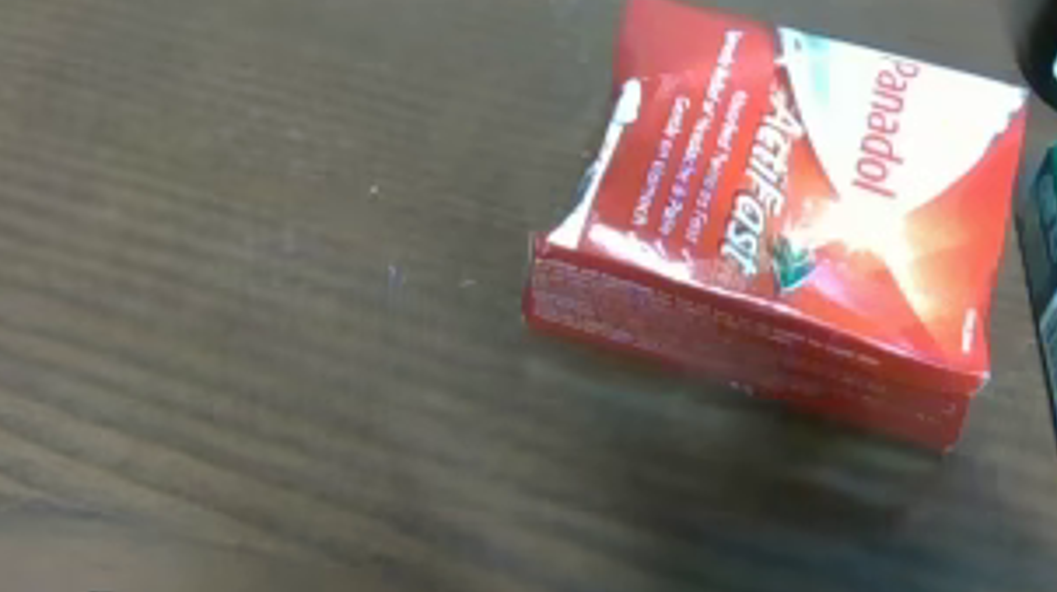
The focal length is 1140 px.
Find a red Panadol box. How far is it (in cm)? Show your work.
Location: (775, 246)
Opposite edges: (600, 154), (992, 273)
Apparent size = √((992 - 600)² + (273 - 154)²) = 410 px
Physical size ≈ 7.6 cm
Distance from the camera = focal length × physical size / apparent size = 1140 × 7.6 / 410 = 21.1 cm
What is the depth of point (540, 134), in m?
0.256
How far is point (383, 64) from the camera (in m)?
0.264
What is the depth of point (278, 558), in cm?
19.9
